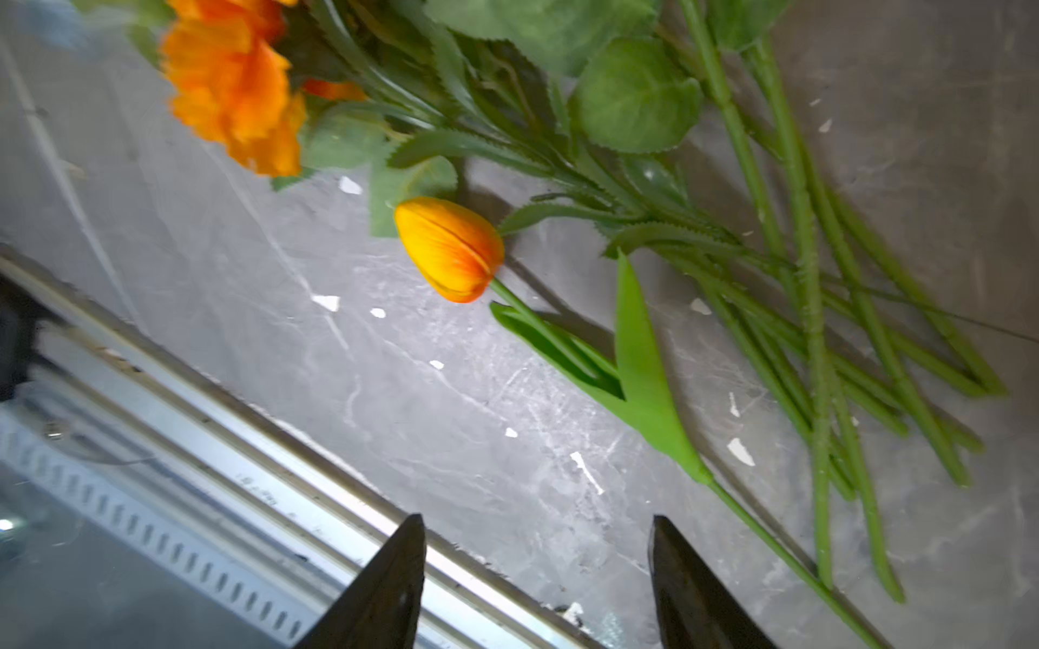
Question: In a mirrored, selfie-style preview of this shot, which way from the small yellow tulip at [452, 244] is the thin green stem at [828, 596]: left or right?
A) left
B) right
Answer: A

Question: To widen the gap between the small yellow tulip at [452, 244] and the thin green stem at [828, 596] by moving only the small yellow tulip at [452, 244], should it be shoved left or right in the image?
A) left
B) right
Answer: A

